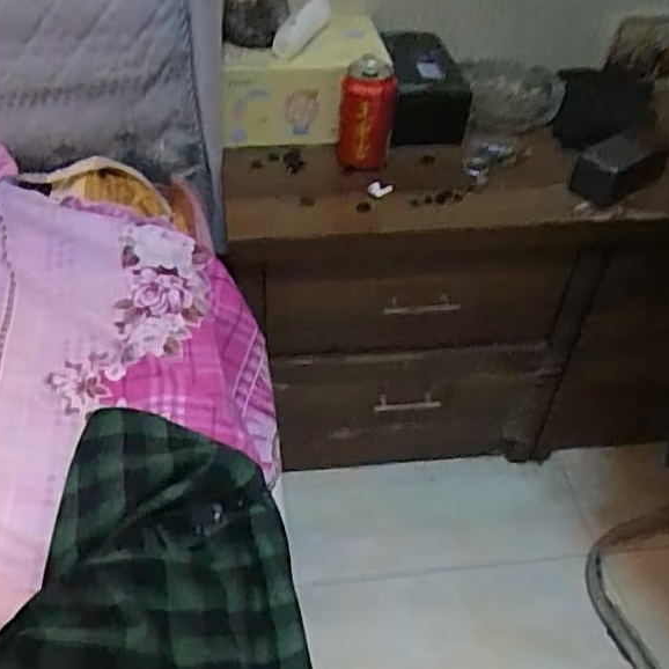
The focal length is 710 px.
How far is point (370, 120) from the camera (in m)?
0.807
